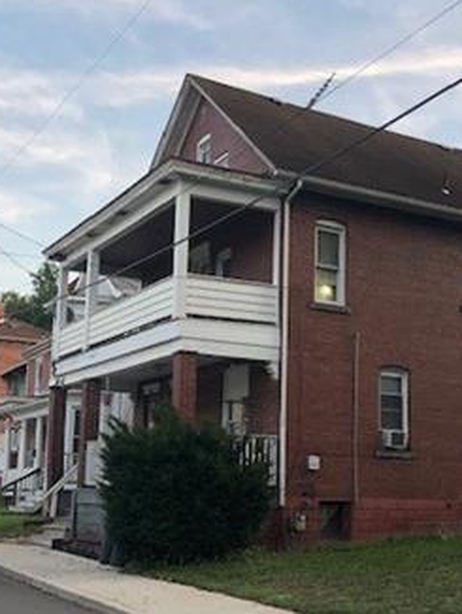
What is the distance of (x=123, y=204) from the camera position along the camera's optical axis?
823 inches

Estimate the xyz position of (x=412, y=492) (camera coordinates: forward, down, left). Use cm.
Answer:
(2050, 387, -376)

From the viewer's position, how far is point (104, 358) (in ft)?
72.7

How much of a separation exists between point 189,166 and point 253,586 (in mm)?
8238

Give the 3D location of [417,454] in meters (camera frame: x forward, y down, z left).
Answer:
(20.75, 3.11, -3.93)

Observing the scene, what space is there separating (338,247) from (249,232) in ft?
6.39

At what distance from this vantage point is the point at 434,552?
54.9ft

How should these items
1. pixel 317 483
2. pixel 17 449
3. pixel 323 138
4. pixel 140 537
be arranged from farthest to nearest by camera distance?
pixel 17 449 → pixel 323 138 → pixel 317 483 → pixel 140 537

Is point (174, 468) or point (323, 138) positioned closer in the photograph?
point (174, 468)

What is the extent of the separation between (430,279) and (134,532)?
9.11m

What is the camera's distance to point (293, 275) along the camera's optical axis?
19849mm

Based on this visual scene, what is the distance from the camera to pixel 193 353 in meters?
18.7

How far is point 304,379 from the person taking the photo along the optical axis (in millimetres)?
19553

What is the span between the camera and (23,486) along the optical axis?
3644 cm

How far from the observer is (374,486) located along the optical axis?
20.0 metres

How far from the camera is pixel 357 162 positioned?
22.1m

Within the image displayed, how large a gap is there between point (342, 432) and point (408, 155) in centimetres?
826

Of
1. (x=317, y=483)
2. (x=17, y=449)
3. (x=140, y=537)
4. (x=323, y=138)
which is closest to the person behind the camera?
(x=140, y=537)

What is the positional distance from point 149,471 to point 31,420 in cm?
2546

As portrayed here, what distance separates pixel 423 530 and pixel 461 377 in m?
3.53

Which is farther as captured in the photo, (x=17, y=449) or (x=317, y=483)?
(x=17, y=449)

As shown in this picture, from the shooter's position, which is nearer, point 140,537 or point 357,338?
point 140,537

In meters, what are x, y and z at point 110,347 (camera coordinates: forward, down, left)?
(21.84, 0.88, 2.59)
